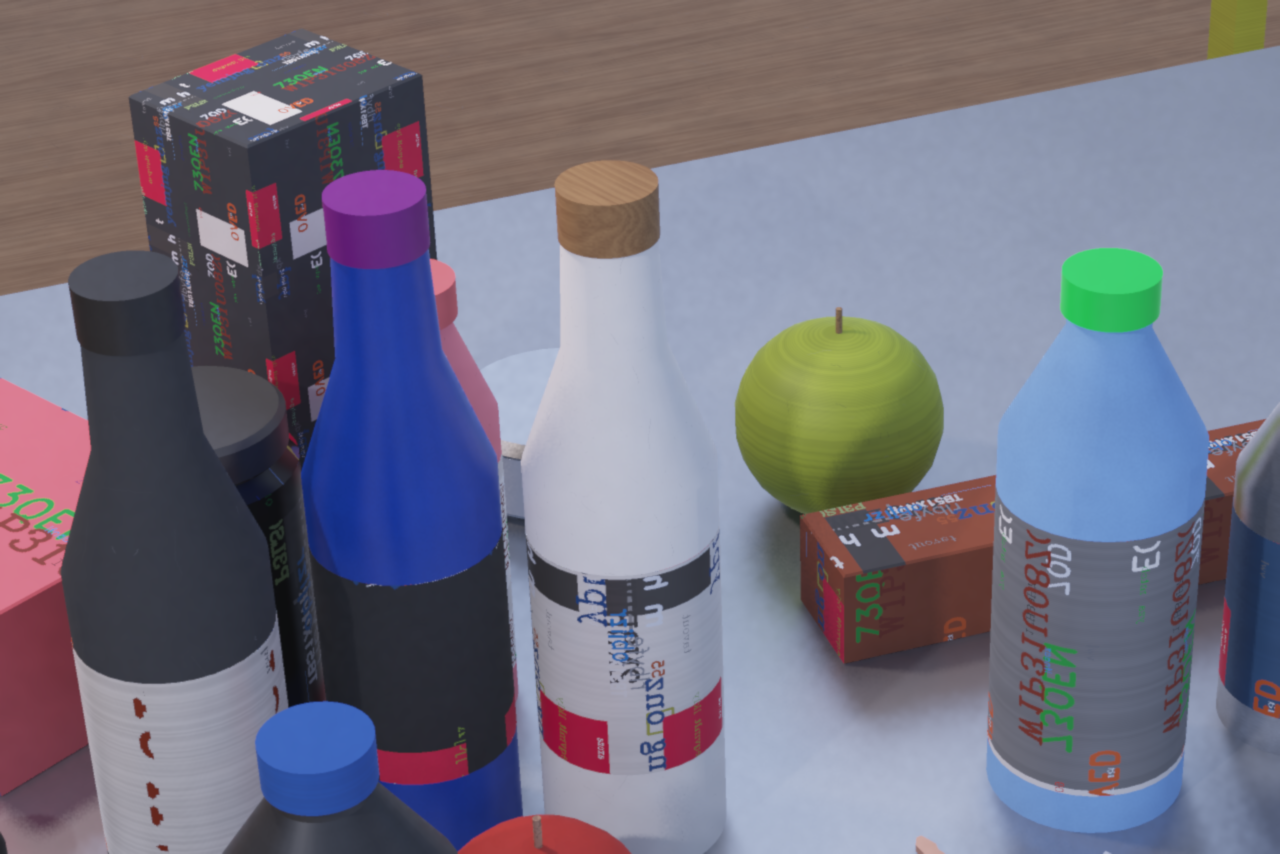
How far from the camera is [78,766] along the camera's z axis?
95.6 centimetres

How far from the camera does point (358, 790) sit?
69.5 cm

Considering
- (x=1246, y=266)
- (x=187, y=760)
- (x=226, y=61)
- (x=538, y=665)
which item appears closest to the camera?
(x=187, y=760)

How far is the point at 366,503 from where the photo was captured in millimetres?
826

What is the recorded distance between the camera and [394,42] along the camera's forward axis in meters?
3.430

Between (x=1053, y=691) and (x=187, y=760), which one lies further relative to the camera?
(x=1053, y=691)

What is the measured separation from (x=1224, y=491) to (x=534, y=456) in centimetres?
29.7

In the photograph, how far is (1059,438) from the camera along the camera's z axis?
0.844 meters

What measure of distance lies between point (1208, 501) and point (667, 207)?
1.256ft

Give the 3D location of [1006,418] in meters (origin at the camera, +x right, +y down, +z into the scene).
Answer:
(0.114, -0.003, 0.868)

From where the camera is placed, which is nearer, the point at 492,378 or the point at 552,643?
the point at 552,643

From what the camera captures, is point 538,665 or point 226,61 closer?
point 538,665

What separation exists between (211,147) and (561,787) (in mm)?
234

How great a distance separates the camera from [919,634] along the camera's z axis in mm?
995

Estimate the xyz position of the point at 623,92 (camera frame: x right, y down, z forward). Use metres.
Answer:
(-0.019, -0.392, 3.276)

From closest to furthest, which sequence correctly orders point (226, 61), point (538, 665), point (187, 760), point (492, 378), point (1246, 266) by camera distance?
point (187, 760), point (538, 665), point (226, 61), point (492, 378), point (1246, 266)

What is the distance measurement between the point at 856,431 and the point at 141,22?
2.636m

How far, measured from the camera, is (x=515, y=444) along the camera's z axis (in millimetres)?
1063

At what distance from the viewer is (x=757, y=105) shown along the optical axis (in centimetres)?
323.1

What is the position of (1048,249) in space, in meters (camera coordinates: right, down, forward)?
(0.184, -0.080, 1.261)

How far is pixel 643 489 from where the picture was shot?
826mm

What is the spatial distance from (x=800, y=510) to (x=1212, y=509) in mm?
155

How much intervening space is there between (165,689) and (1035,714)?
0.278 meters
